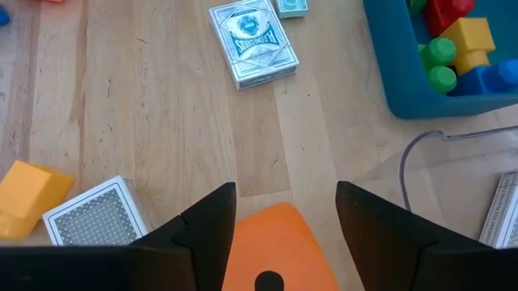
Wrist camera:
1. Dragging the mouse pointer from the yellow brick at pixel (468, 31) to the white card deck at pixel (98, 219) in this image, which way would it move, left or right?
left
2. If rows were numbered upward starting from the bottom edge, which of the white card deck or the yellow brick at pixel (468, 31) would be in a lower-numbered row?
the white card deck
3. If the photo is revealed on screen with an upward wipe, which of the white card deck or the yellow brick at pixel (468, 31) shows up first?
the white card deck
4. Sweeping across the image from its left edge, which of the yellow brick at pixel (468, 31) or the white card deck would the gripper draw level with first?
the white card deck
